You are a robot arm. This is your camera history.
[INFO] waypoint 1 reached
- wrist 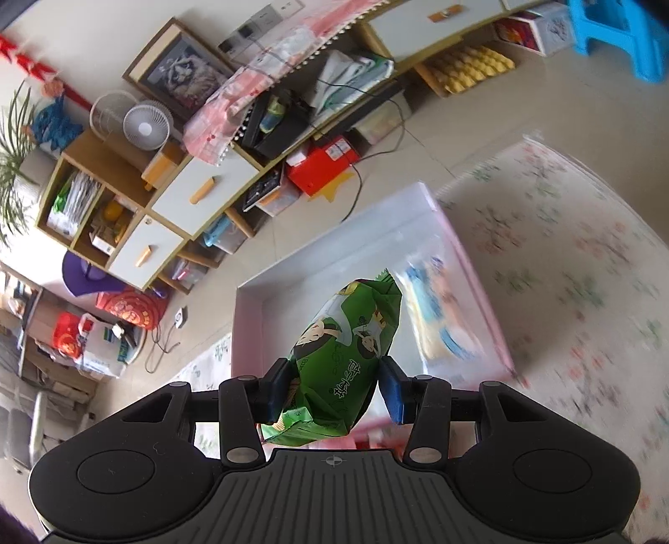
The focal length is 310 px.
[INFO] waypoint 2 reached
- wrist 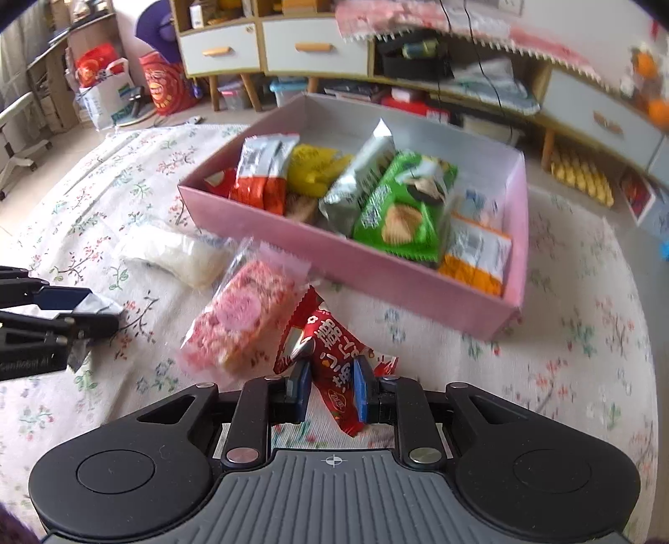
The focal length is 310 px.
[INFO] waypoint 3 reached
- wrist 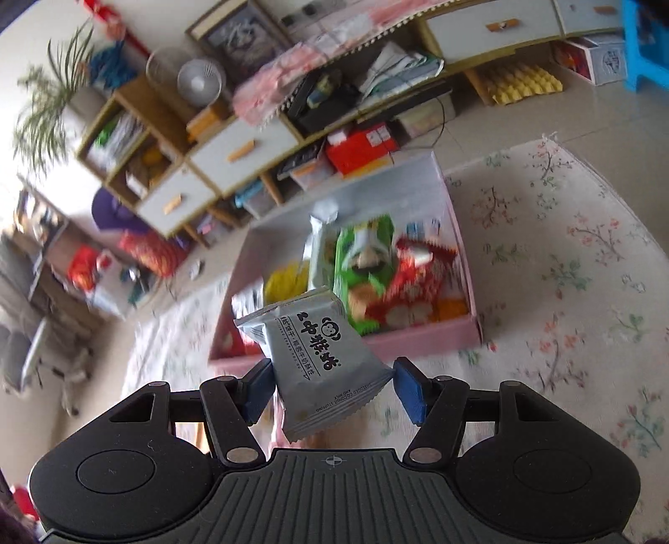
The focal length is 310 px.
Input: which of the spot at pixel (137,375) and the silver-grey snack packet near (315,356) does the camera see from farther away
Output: the spot at pixel (137,375)
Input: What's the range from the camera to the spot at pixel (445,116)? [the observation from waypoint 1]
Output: 33.0 in
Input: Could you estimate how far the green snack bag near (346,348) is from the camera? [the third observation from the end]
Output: 4.9 in
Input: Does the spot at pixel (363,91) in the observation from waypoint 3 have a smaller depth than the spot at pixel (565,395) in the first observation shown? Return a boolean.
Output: false
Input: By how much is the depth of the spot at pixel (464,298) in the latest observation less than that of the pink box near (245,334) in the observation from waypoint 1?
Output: 5.3 in
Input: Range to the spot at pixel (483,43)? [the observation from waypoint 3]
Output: 25.5 in
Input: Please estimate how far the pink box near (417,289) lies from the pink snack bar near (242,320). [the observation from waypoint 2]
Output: 4.0 in
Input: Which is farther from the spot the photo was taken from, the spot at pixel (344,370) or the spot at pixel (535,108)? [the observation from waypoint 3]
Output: the spot at pixel (535,108)
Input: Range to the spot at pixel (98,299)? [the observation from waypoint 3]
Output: 58.4 in
